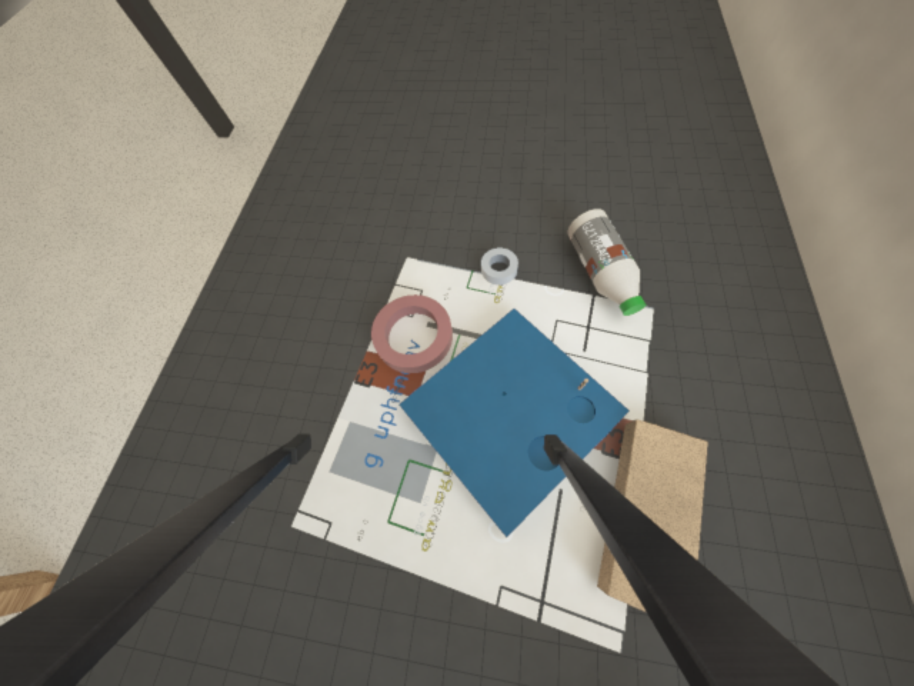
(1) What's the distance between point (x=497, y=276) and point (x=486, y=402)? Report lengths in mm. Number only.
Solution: 195
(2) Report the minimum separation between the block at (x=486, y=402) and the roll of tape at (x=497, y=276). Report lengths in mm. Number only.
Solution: 56
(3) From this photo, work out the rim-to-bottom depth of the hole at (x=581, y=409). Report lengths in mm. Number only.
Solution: 5
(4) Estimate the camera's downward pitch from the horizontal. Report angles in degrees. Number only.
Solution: 66
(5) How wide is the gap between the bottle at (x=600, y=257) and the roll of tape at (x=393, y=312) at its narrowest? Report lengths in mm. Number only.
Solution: 213
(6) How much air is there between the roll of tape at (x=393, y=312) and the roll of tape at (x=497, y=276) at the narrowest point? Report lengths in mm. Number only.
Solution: 86
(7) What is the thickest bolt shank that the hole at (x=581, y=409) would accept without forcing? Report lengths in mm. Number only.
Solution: 34
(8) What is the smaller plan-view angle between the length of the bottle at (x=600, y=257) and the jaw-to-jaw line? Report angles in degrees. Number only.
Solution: 75
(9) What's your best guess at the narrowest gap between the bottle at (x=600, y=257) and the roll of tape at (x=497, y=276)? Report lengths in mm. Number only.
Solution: 89
